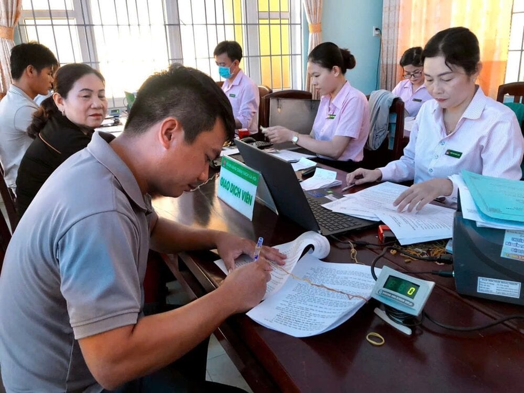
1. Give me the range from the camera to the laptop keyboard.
1.5 meters
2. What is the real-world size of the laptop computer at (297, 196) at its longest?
0.4 meters
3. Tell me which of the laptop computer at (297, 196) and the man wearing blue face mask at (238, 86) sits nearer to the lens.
the laptop computer
